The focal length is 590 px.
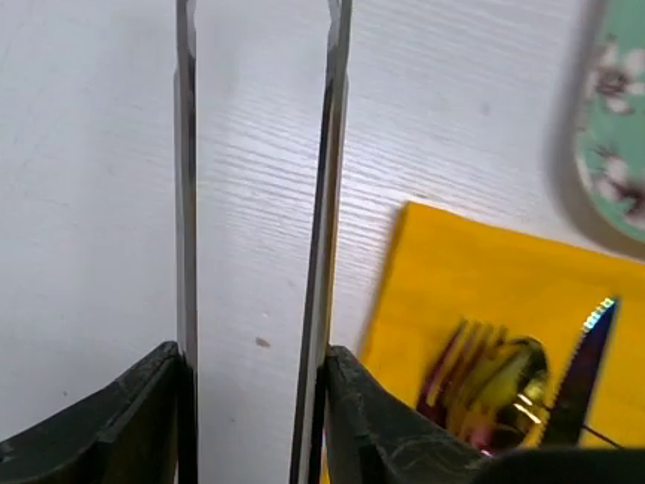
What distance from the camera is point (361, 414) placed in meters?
0.09

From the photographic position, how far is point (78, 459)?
0.07 metres

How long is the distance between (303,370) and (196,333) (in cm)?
5.2

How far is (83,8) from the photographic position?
0.889 feet

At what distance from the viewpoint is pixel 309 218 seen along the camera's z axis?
0.27m

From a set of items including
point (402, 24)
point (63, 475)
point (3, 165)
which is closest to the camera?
point (63, 475)

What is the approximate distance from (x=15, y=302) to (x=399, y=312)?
17.5 cm

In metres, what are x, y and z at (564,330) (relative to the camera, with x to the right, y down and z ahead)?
(0.112, 0.042, 0.278)

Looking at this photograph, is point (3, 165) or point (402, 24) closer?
point (3, 165)

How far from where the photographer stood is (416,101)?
0.933 feet

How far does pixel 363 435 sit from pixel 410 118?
21.9 cm

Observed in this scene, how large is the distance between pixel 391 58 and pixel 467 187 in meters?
0.07

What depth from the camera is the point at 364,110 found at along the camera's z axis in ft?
0.92

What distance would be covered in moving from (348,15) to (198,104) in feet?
0.27

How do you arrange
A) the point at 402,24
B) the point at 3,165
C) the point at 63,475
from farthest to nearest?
the point at 402,24, the point at 3,165, the point at 63,475

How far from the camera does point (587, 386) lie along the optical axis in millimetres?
277

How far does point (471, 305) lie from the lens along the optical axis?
10.66 inches

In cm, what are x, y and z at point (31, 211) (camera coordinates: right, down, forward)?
(-13.4, -1.4, 26.0)

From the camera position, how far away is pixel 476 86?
0.29 metres

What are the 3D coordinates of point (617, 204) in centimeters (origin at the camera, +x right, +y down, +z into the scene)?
(13.8, -1.7, 28.8)

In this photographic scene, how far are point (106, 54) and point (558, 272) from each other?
232 millimetres

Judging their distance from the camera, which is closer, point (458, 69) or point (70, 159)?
point (70, 159)

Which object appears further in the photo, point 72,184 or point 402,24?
point 402,24
